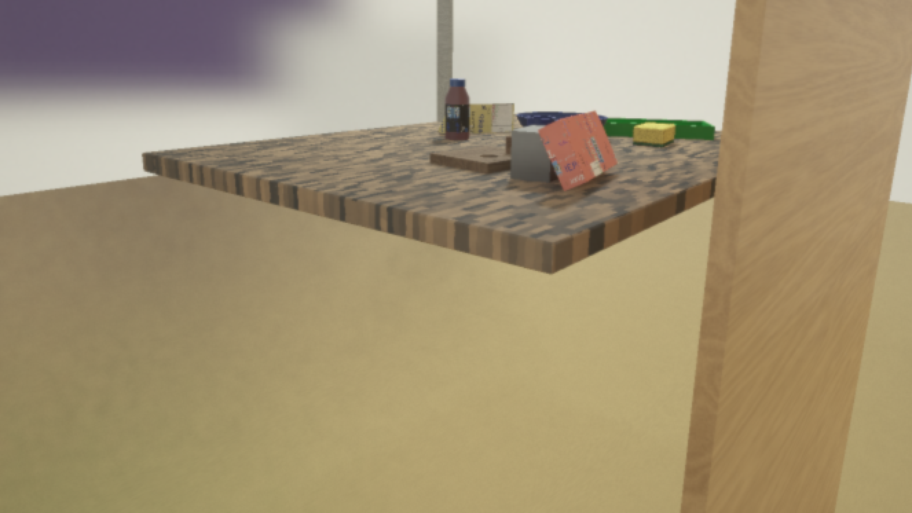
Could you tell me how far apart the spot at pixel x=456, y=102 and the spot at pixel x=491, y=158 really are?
307 mm.

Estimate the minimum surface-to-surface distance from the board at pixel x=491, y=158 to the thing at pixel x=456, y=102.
172 mm.

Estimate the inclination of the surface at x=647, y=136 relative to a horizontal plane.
90 deg.

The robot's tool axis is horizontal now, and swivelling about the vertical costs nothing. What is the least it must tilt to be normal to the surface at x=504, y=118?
0 deg.

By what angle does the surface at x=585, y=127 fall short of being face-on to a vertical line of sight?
62 deg.

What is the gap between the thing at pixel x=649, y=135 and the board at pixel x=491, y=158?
297 mm.

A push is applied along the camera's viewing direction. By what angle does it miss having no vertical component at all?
18 deg.

